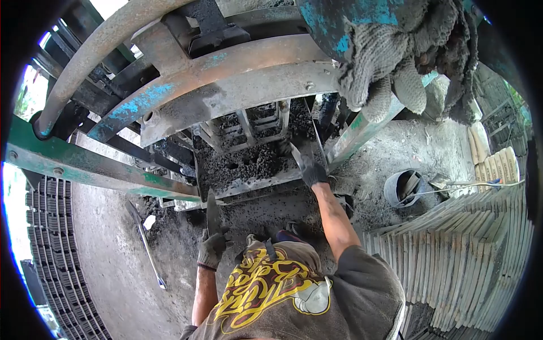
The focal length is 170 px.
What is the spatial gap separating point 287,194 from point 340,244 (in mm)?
975

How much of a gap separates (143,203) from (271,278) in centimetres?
168.9

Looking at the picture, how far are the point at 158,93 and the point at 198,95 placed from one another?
0.091 m

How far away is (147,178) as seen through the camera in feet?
1.277

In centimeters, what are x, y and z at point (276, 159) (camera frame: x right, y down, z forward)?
(1.8, -9.0, 75.5)

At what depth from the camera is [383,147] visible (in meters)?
1.337

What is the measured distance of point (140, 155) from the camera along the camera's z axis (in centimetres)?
55.8

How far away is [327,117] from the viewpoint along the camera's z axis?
2.258 ft

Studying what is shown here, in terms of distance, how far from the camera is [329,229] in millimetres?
466

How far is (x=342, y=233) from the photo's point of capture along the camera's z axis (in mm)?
427

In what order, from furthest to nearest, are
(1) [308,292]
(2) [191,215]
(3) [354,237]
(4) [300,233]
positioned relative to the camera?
(2) [191,215] > (4) [300,233] > (3) [354,237] > (1) [308,292]

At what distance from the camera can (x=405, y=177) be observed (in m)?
1.066

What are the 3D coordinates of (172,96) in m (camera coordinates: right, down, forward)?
(-0.206, -0.172, 0.285)

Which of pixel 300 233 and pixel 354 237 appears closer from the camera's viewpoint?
pixel 354 237

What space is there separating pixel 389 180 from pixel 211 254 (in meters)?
1.313

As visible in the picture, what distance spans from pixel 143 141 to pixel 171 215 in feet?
4.176

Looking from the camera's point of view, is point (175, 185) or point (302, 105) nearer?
point (175, 185)

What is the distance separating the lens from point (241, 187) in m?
0.738

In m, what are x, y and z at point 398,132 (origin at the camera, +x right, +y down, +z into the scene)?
(1.252, -0.474, 1.353)

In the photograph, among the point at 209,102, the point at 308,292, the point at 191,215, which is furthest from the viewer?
the point at 191,215

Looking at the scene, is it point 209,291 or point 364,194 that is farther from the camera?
point 364,194

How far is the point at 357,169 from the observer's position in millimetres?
1344

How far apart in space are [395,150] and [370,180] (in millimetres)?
426
